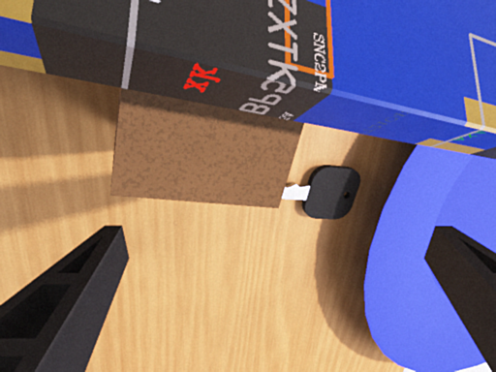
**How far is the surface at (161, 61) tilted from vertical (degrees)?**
36 degrees

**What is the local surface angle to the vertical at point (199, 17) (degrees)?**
54 degrees

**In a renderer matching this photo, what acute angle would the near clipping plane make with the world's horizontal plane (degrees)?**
31 degrees

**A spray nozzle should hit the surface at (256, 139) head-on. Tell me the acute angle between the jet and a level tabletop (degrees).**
90 degrees

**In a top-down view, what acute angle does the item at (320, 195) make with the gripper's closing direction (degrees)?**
12 degrees

